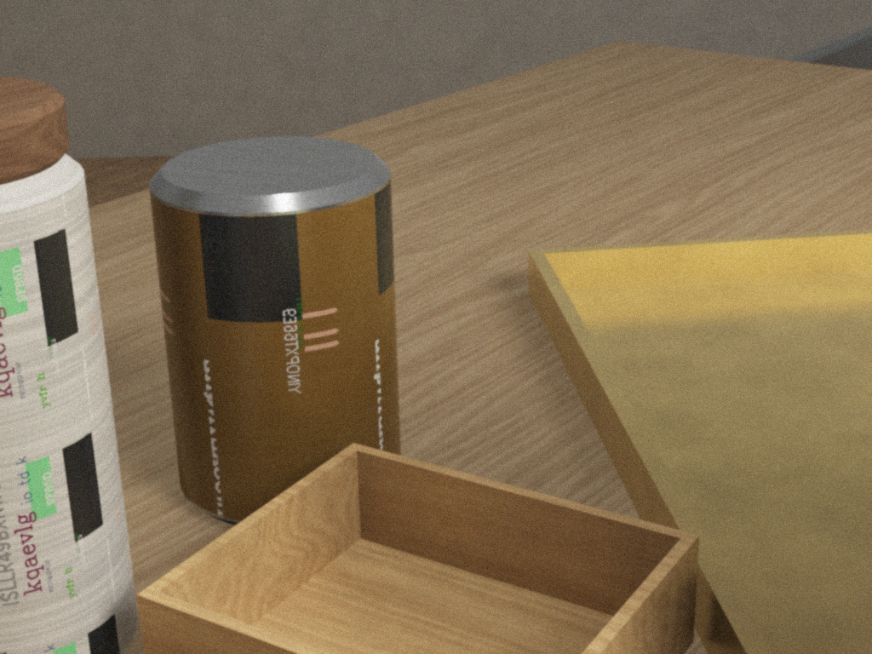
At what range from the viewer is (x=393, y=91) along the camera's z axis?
333.9 centimetres

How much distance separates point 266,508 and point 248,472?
45 millimetres

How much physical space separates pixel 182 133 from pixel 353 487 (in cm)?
304.5

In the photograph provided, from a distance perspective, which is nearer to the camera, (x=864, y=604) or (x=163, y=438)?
(x=864, y=604)

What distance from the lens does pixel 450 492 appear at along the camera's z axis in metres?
0.410

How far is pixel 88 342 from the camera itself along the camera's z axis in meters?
0.346

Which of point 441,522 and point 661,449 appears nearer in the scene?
point 441,522

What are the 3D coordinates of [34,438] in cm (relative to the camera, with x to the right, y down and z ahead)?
(-9.5, 2.6, 33.7)

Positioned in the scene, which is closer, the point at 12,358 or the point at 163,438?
the point at 12,358

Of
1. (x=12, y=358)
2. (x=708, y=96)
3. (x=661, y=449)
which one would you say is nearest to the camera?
(x=12, y=358)

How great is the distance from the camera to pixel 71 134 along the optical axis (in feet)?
11.062

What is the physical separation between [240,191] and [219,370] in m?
0.055

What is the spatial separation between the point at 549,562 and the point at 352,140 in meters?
0.529

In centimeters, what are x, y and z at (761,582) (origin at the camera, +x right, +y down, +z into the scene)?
(9.4, 7.4, 40.7)

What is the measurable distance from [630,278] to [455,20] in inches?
107.66

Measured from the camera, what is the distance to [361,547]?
1.413ft

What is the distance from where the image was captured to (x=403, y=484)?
41.9cm

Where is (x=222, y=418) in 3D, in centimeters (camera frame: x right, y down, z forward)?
(-6.5, 2.8, 43.1)

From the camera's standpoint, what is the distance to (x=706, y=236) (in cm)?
70.2

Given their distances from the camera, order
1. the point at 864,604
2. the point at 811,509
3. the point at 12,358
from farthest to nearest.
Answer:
the point at 811,509
the point at 864,604
the point at 12,358

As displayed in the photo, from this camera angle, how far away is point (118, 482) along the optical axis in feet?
1.218

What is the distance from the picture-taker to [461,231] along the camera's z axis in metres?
0.718

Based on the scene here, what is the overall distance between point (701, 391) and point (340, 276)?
6.79 inches
